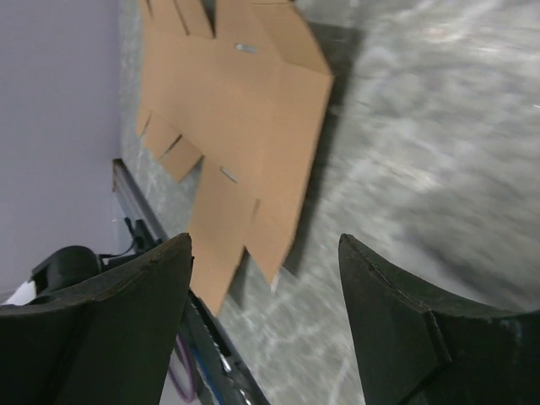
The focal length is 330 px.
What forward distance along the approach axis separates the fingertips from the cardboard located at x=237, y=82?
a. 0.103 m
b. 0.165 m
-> b.
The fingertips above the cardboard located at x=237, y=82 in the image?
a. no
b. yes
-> a.
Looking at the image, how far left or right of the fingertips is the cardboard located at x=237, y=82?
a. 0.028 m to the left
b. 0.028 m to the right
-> a.
